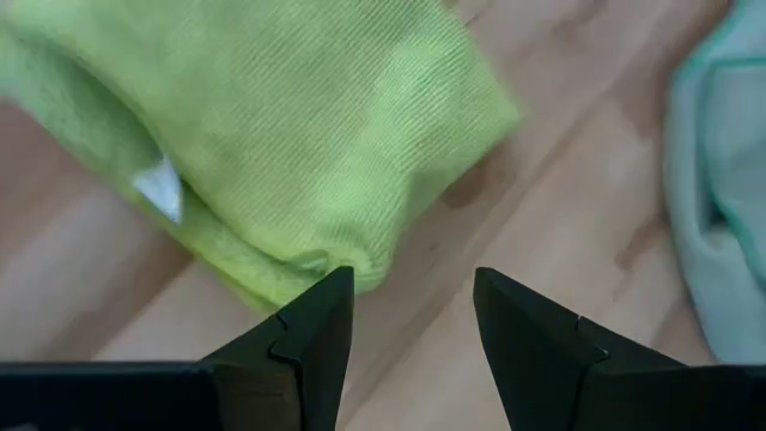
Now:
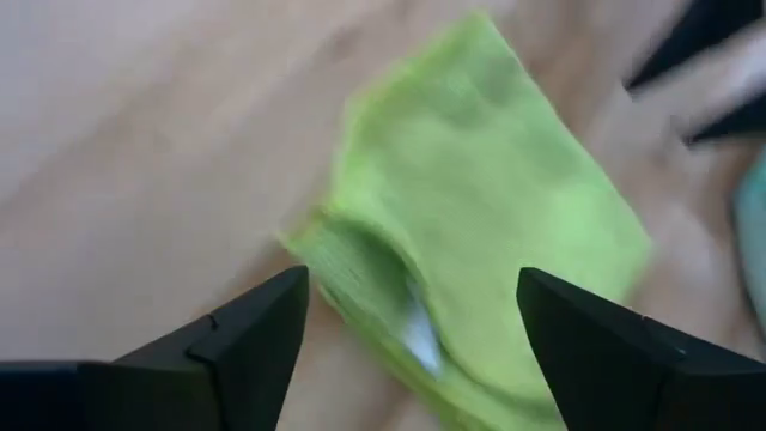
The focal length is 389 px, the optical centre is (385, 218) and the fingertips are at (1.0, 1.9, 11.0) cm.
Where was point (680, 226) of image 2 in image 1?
[590, 114]
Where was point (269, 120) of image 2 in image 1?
out of view
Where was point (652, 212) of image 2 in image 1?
[552, 95]
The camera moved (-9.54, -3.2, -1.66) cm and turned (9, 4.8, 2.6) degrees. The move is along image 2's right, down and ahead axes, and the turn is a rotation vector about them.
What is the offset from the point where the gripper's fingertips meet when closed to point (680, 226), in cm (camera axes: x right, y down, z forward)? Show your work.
In image 1: (590, 114)
Lens distortion: small
With the camera's turn undone = (590, 114) rotated by (-9, -4.8, -2.6) degrees = (542, 172)
Parallax in x = 542 - 680 = -138 px
Pixels from centre = 542 - 385 = 157 px
Depth = (focal length × move right - pixels from centre × move ahead) / parallax = (389 × (-9.54) - 157 × (-1.66)) / (-138) = (-3711.06 - (-260.62)) / (-138) = -3450.44 / (-138) = 25.0 cm
Right of the camera ≈ 19.2 cm
Down from the camera ≈ 0.5 cm
Offset = (right, down, depth) - fingertips = (19.2, 0.5, 25.0) - (1.0, 1.9, 11.0) = (18.2, -1.4, 14.0) cm
Would closing now pinch that exact spot? no
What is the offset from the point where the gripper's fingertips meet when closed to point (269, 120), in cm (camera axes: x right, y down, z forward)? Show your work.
In image 1: out of view, so can't triangulate
Depth by eye ≈ 15.3 cm
Right of the camera = (x - centre x) × depth / focal length = (269 - 385) × 15.3 / 389 = -4.6 cm
Down from the camera = (y - centre y) × depth / focal length = (120 - 218) × 15.3 / 389 = -3.9 cm
Offset = (right, down, depth) - fingertips = (-4.6, -3.9, 15.3) - (1.0, 1.9, 11.0) = (-5.6, -5.8, 4.3) cm
Would closing now pinch that exact spot? no
